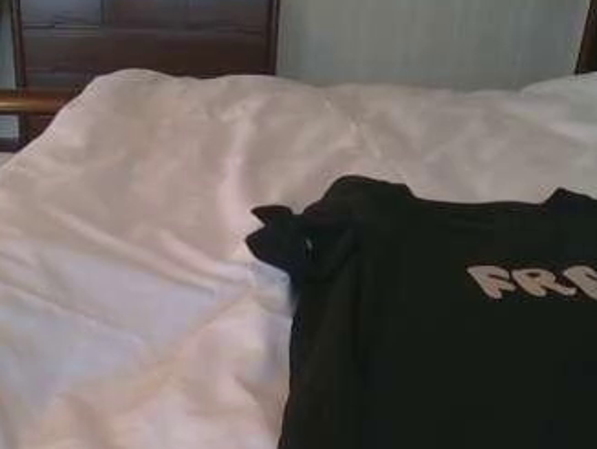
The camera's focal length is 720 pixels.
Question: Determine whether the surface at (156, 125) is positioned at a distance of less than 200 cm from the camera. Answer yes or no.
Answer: Yes.

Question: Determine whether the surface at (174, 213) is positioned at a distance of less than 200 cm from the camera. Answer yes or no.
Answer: Yes.

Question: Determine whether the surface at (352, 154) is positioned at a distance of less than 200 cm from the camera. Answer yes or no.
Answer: Yes.

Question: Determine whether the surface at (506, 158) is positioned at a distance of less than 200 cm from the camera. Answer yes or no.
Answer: Yes.

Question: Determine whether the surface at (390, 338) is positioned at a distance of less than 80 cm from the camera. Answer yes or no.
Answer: Yes.

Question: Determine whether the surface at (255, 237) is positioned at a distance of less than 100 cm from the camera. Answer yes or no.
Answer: Yes.

